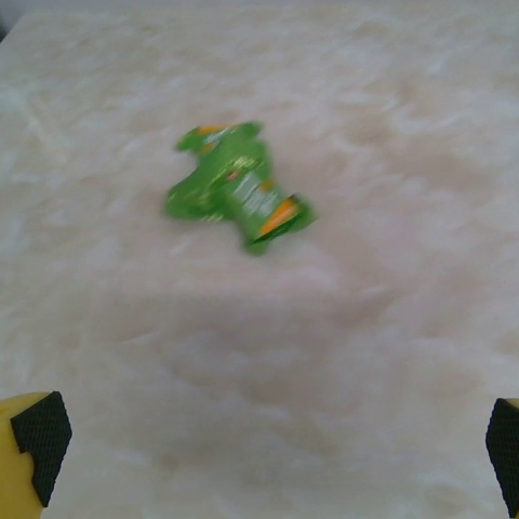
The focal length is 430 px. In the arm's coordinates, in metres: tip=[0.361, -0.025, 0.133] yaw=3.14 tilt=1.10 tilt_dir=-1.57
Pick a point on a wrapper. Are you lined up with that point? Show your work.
Wrapper: pixel (240, 187)
Going straight down, the gripper lands at: (278, 497)
Gap right in the image ~ -0.022 m
Gap up in the image ~ 0.160 m
Image right, in the arm's axes = (cos(yaw), sin(yaw)) = (cos(3.14), sin(3.14)) = (-1.000, 0.002)
Image up, in the arm's axes = (-sin(yaw), cos(yaw)) = (-0.002, -1.000)
Move = gap right * image right + gap up * image up = -0.022 * (-1.000, 0.002) + 0.160 * (-0.002, -1.000) = (0.022, -0.160) m
Goal = tip + move = (0.361, -0.025) + (0.022, -0.160) = (0.383, -0.185) m
Distance to move = sqrt(0.022**2 + (-0.160)**2) = 0.162 m
Lined up (within 0.02 m)? 0.162 >= 0.02, so no
